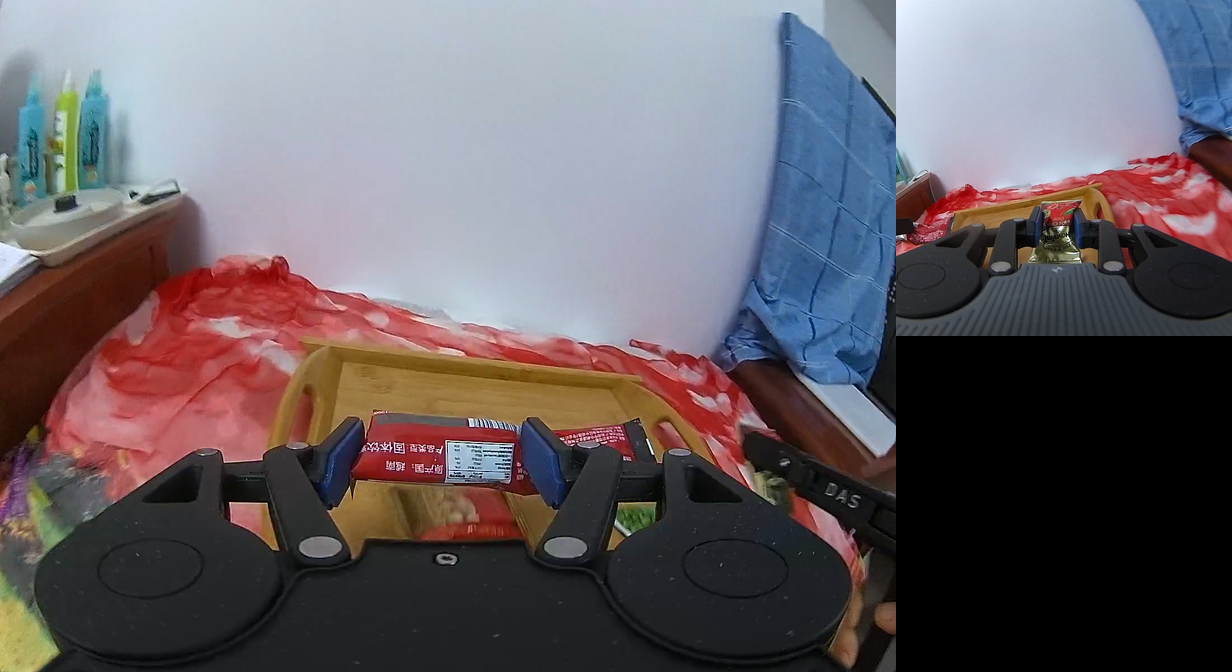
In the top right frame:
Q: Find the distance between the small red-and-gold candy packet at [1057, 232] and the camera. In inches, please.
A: 5.0 inches
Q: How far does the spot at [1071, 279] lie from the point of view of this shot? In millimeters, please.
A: 51 millimeters
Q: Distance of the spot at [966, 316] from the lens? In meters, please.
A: 0.033 meters
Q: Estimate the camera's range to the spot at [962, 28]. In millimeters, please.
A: 471 millimeters
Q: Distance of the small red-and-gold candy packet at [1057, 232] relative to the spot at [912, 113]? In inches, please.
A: 32.6 inches
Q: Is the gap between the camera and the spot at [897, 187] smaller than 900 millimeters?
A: yes
